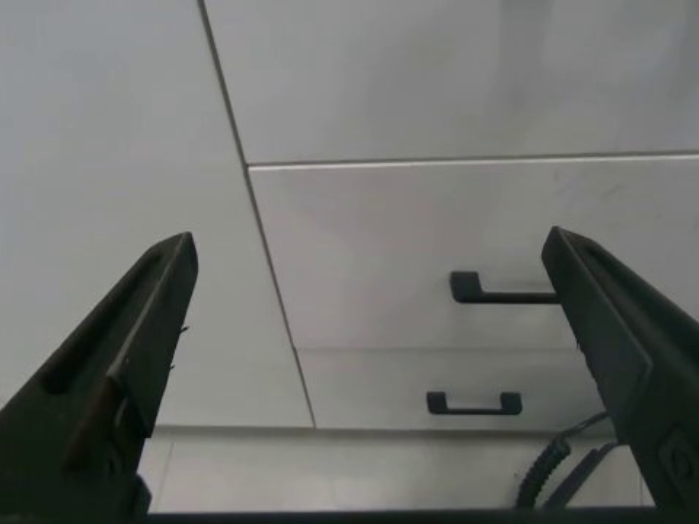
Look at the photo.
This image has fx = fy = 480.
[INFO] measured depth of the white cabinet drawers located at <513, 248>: 12.8 in.
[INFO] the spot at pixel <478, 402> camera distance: 19.6 in.
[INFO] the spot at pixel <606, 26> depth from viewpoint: 8.7 in.
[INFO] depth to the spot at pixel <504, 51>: 9.1 in.
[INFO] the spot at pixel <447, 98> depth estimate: 9.9 in.
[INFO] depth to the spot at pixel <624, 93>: 9.7 in.
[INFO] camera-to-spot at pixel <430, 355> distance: 16.9 in.
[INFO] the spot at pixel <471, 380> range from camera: 18.1 in.
